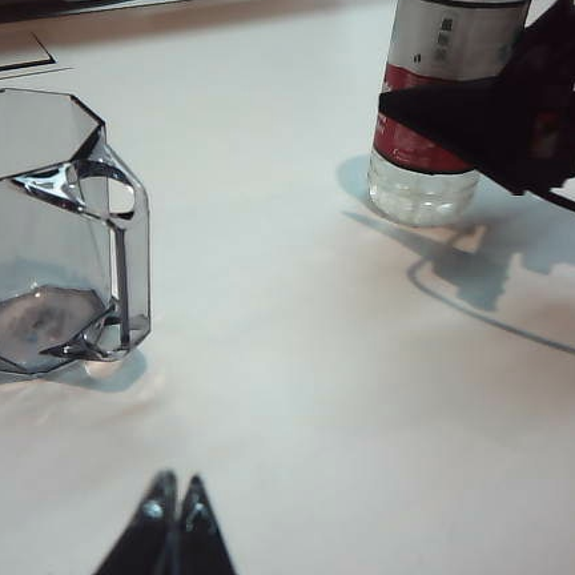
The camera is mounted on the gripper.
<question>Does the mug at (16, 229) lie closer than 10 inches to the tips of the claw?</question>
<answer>Yep.</answer>
